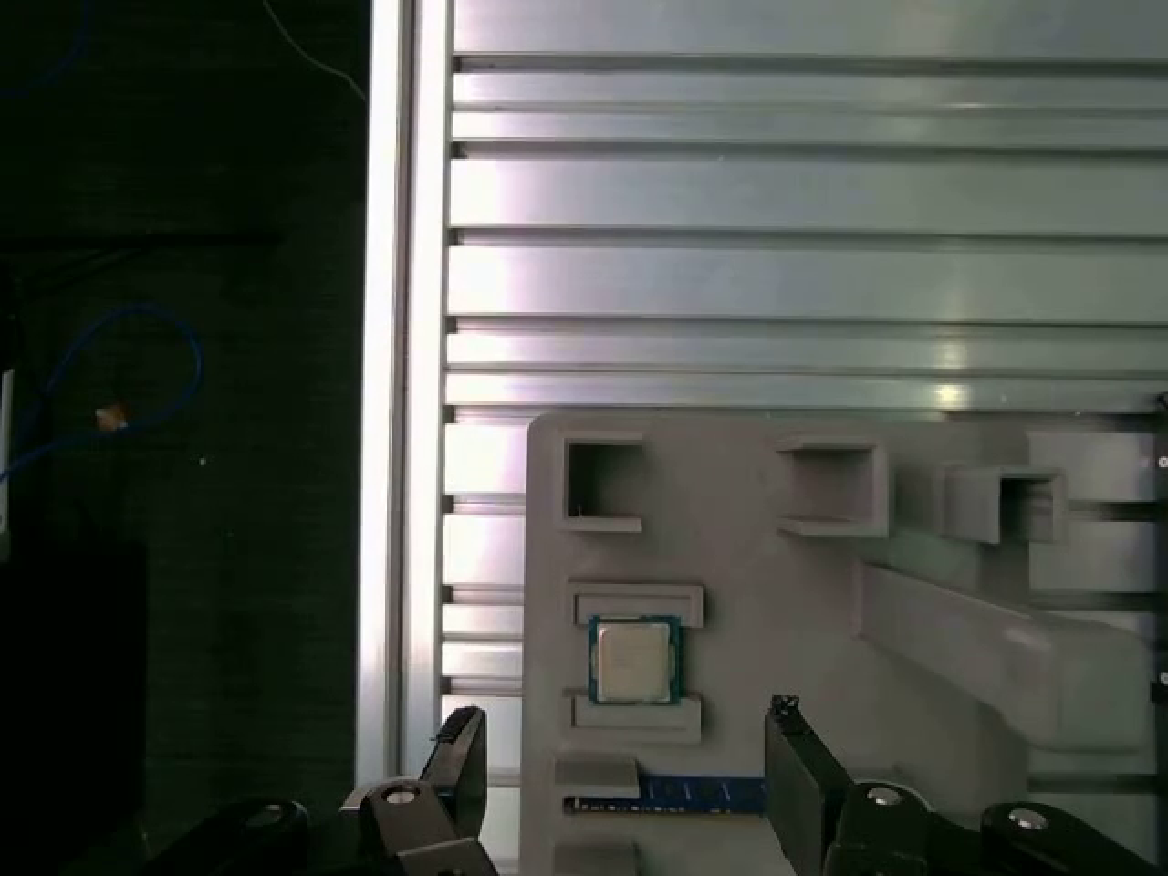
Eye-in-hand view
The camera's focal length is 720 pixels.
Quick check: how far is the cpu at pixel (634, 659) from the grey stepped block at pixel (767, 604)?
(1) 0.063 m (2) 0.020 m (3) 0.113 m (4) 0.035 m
1
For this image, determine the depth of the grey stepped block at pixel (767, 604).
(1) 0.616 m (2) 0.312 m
2
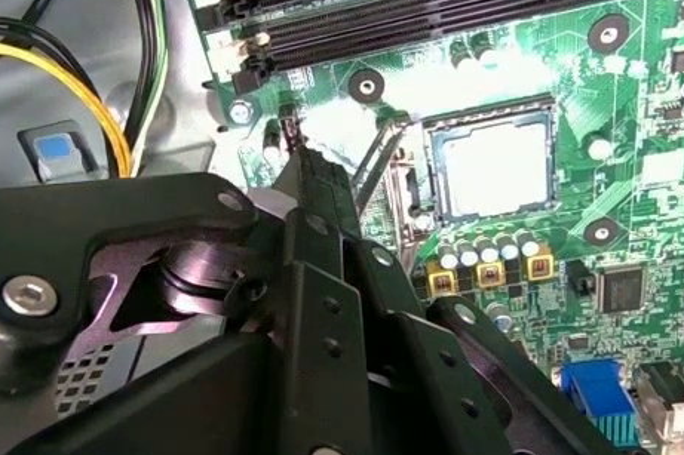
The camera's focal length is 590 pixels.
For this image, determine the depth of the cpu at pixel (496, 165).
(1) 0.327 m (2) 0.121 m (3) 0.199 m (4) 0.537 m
3
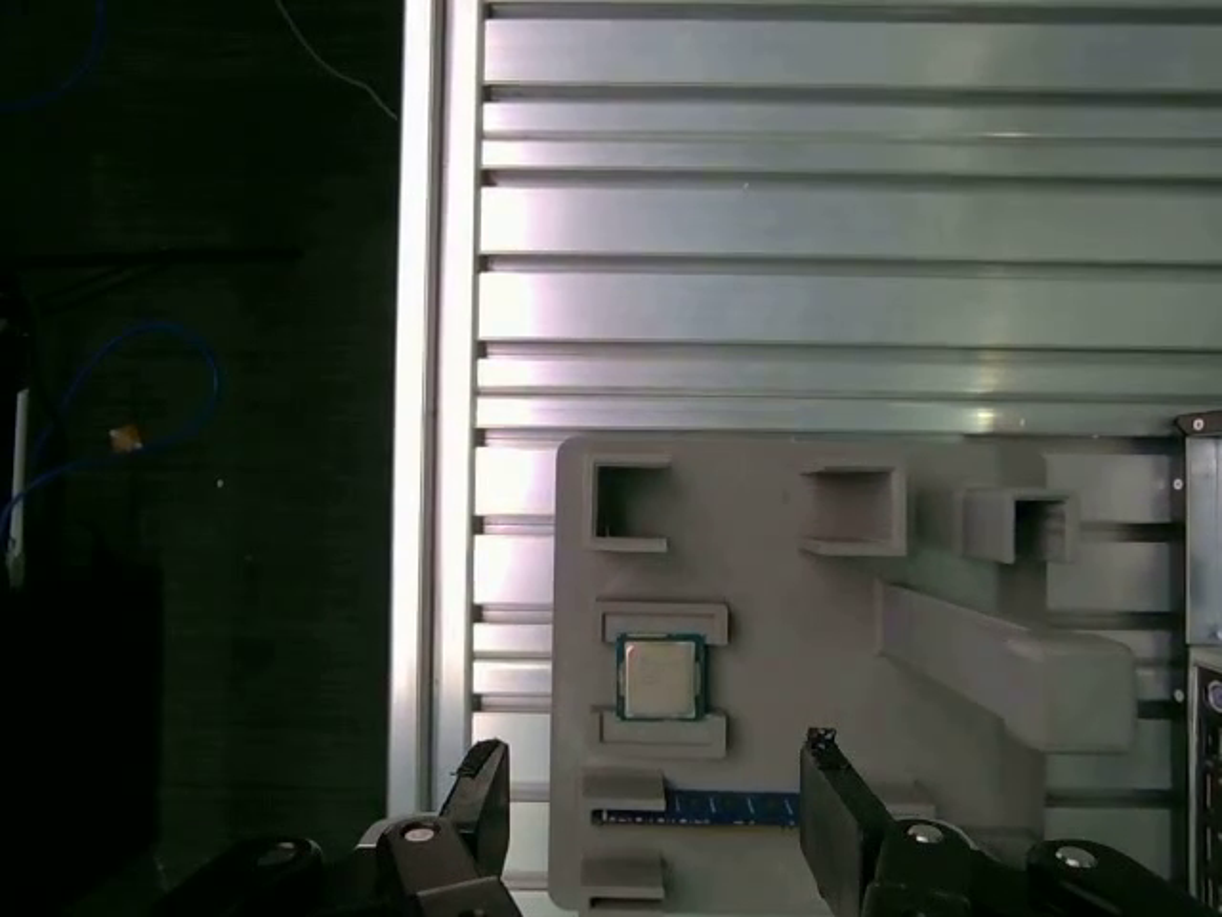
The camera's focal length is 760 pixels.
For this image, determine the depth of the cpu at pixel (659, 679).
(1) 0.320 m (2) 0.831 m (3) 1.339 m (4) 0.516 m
1
